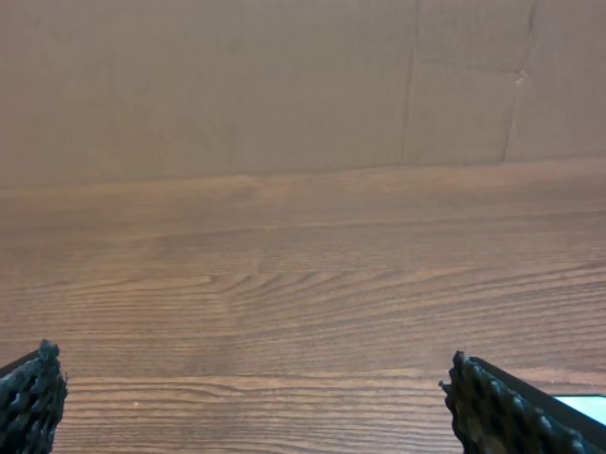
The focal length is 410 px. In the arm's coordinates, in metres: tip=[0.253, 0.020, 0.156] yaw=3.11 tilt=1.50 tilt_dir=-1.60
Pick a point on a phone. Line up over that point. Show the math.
Phone: pixel (602, 409)
Spot straight below the gripper: below the picture
Offset right in the picture ≈ 0.155 m
Offset up in the picture ≈ 0.057 m
Picture right, in the arm's axes = (cos(yaw), sin(yaw)) = (cos(3.11), sin(3.11)) = (-1.000, 0.032)
Picture up, in the arm's axes = (-sin(yaw), cos(yaw)) = (-0.032, -1.000)
Move = offset right × picture right + offset up × picture up = 0.155 × (-1.000, 0.032) + 0.057 × (-0.032, -1.000) = (-0.157, -0.052) m
Goal = tip + move = (0.253, 0.020) + (-0.157, -0.052) = (0.096, -0.032) m
Length of the move = √((-0.157)² + (-0.052)²) = 0.165 m
Lined up before moving (within 0.02 m)? 0.165 ≥ 0.02, so no
